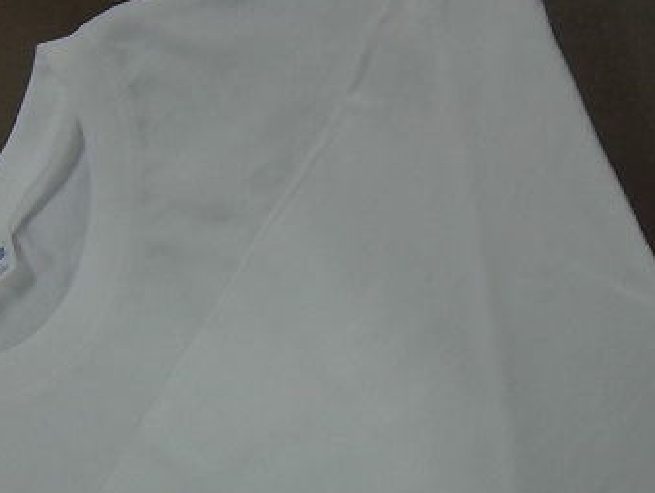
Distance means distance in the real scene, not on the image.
(1) Can you estimate how far the point at [332, 262] is from the point at [216, 88]?
Solution: 3.5 inches
(2) In this picture, how far from the camera is the point at [132, 197]?
Solution: 15.5 inches
(3) Looking at this photo, would you say the point at [510, 111] is nearer to the camera than the point at [216, 88]? Answer yes or no.
Solution: yes
